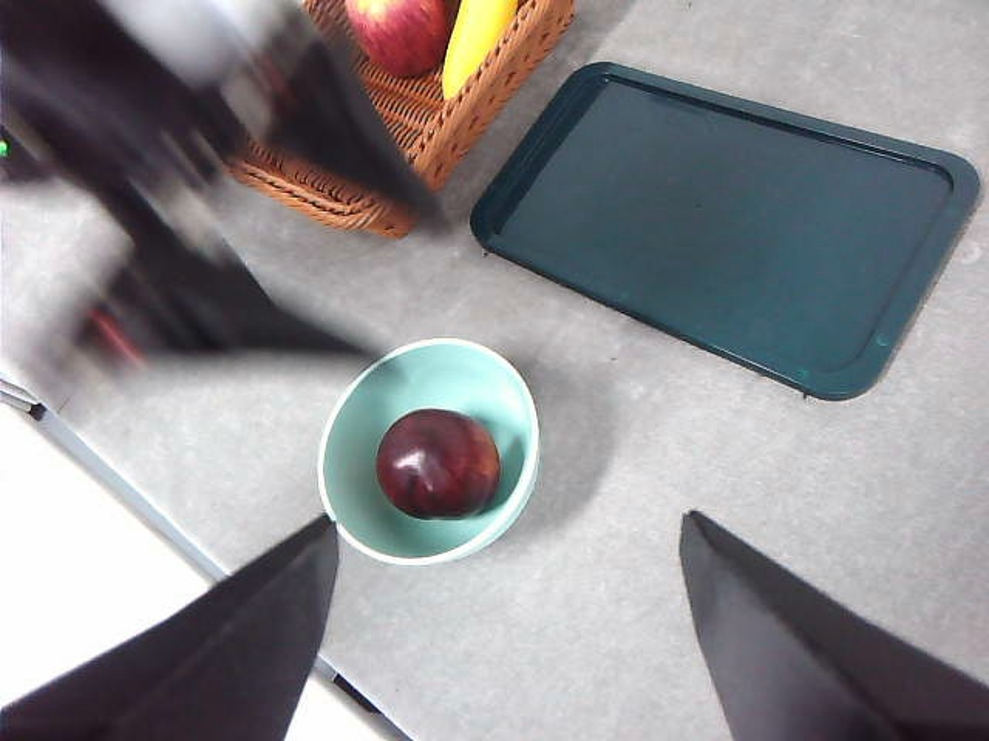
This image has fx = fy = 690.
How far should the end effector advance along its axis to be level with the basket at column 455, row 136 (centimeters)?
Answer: Around 38.8 centimeters to go.
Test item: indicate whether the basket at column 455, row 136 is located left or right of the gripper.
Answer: Left, I think.
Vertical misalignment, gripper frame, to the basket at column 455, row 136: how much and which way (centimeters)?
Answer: 4.8 centimeters up in the tool frame.
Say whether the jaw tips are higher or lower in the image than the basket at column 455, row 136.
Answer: In the image, the jaw tips appear lower than the basket at column 455, row 136.
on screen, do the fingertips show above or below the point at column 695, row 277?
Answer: The fingertips appear below the point at column 695, row 277 in the image.
